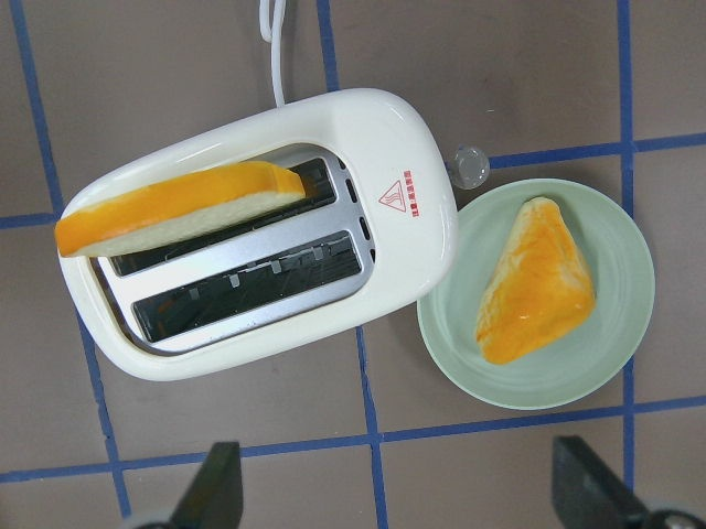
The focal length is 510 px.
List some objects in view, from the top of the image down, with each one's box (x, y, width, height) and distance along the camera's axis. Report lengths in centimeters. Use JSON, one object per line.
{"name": "white toaster", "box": [60, 89, 397, 291], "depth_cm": 27.8}
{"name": "bread slice", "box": [55, 161, 251, 96], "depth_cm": 20.1}
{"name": "light green plate", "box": [418, 180, 237, 229], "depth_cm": 45.4}
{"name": "bread slice", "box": [475, 197, 121, 167], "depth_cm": 39.9}

